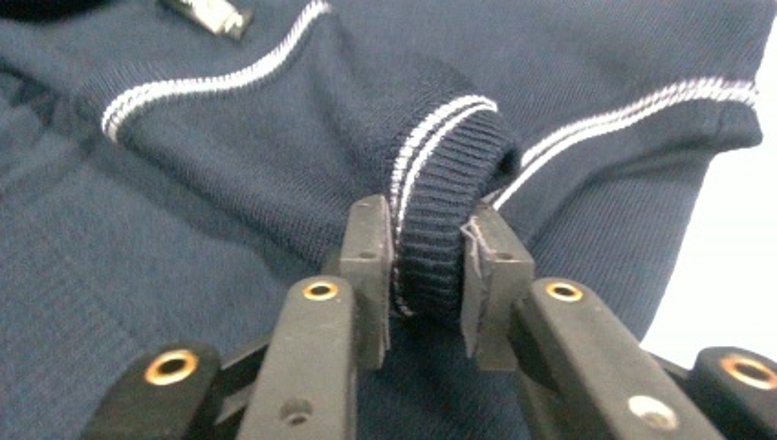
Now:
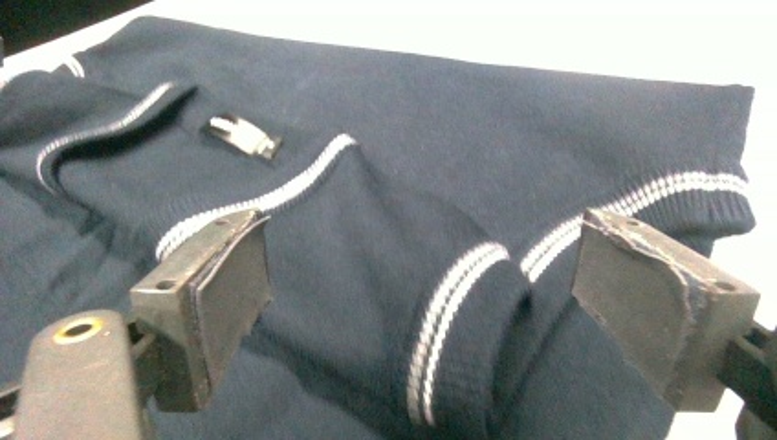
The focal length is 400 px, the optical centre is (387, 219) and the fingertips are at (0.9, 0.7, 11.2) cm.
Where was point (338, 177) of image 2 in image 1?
[312, 50]
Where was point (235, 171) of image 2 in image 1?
[198, 49]
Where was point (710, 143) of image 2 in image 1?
[726, 53]
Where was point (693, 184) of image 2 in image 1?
[703, 93]
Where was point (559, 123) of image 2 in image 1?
[567, 24]
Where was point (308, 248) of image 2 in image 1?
[281, 127]
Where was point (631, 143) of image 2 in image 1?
[644, 47]
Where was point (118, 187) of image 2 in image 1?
[56, 54]
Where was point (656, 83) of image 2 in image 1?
out of view
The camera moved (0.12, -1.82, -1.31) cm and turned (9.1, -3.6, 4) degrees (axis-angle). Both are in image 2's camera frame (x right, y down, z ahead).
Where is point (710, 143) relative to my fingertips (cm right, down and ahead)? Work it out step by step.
In image 1: (726, 53)
Lens distortion: small
Without the rotation = (726, 53) rotated by (-9.1, 3.6, -4) degrees = (740, 93)
Parallax in y = 93 − 143 = -50 px
Pixels from centre = 93 − 219 = -126 px
Depth = (focal length × move down − pixels from centre × move ahead) ÷ parallax = (400 × (-1.82) − (-126) × (-1.31)) ÷ (-50) = (-728 − 165.06) ÷ (-50) = -893.06 ÷ (-50) = 17.9 cm
Right of the camera = (x − centre x) × depth ÷ focal length = (710 − 387) × 17.9 ÷ 400 = 14.5 cm
Down from the camera = (y − centre y) × depth ÷ focal length = (143 − 219) × 17.9 ÷ 400 = -3.4 cm
From the fingertips = (right, down, depth) − fingertips = (14.5, -3.4, 17.9) − (0.9, 0.7, 11.2) = (13.6, -4.1, 6.7) cm
If I closed now, would that point be between the fingertips? no
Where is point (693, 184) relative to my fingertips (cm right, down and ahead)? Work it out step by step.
In image 1: (703, 93)
Lens distortion: small
Without the rotation = (703, 93) rotated by (-9.1, 3.6, -4) degrees = (724, 133)
Parallax in y = 133 − 184 = -51 px
Pixels from centre = 133 − 219 = -86 px
Depth = (focal length × move down − pixels from centre × move ahead) ÷ parallax = (400 × (-1.82) − (-86) × (-1.31)) ÷ (-51) = (-728 − 112.66) ÷ (-51) = -840.66 ÷ (-51) = 16.5 cm
Right of the camera ≈ 12.8 cm
Down from the camera ≈ -1.5 cm
From the fingertips = (right, down, depth) − fingertips = (12.8, -1.5, 16.5) − (0.9, 0.7, 11.2) = (11.9, -2.2, 5.3) cm
If I closed now, would that point be between the fingertips? no
